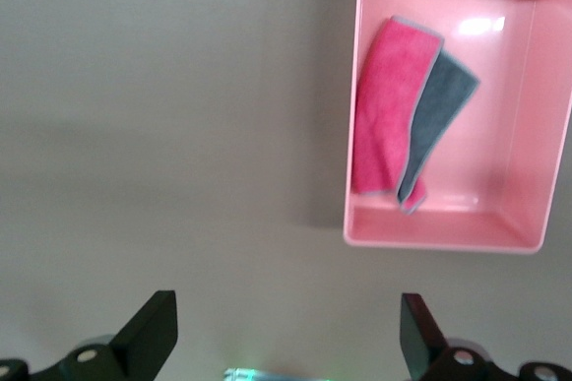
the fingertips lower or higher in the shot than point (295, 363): higher
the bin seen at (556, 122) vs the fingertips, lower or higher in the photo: higher
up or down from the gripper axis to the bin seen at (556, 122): up
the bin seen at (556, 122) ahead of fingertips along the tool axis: 27.3 cm
